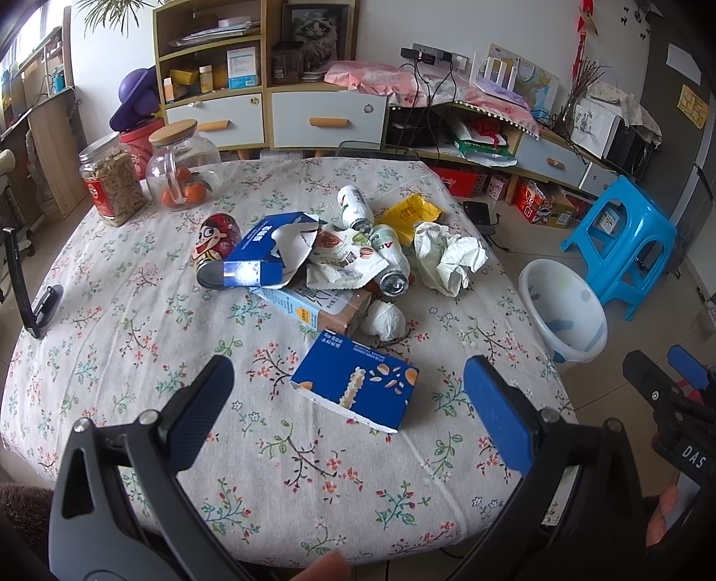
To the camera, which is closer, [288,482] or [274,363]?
[288,482]

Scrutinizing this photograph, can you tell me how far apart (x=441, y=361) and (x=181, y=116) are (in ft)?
3.396

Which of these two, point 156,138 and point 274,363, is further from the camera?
point 156,138

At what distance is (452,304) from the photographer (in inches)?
11.64

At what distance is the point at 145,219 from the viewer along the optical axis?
14.26 inches

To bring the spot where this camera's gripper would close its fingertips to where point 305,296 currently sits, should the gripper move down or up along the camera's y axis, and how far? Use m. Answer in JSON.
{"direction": "up", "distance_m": 0.021}

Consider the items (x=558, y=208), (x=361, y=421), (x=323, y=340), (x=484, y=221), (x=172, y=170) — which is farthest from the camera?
(x=558, y=208)

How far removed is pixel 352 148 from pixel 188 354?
84.0cm

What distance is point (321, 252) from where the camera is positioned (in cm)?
27.8

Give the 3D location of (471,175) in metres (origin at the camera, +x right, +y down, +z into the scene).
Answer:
(0.526, -0.448, 1.026)

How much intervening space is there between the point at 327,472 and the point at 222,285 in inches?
8.63

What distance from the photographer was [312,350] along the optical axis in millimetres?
223

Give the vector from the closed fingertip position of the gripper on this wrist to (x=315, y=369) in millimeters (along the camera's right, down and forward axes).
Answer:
(-26, 36, 81)

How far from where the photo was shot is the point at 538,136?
0.777m

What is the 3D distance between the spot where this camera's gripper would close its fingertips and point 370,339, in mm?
136

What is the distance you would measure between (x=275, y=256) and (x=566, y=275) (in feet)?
1.550

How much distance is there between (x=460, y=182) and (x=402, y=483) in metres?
1.139

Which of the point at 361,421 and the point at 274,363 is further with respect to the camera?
the point at 274,363

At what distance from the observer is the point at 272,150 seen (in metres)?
0.865

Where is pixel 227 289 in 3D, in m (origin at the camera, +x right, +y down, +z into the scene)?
(-0.136, 0.009, 0.290)

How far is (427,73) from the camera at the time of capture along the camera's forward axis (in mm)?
759

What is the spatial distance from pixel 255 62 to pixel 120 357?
35.38 inches

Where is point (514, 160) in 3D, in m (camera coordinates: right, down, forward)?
(0.654, -0.473, 0.856)

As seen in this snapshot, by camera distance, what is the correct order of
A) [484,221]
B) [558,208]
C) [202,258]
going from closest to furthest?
[202,258] < [484,221] < [558,208]

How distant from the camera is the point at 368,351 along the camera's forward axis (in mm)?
226

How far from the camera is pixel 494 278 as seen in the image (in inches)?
12.92

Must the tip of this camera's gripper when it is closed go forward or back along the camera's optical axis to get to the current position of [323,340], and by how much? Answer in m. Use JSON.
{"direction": "forward", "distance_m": 0.100}
